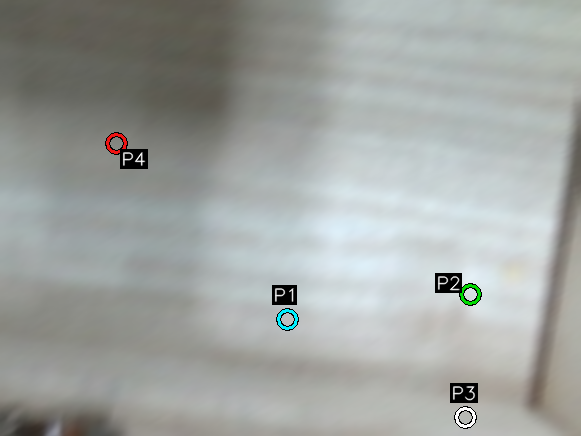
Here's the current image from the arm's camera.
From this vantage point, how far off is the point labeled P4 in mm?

288 mm

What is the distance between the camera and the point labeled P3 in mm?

278 mm

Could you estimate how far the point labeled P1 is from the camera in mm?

292 mm

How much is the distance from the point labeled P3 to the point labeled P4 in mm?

146 mm

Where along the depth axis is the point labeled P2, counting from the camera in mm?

294 mm

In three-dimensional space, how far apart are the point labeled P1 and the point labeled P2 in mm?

61 mm

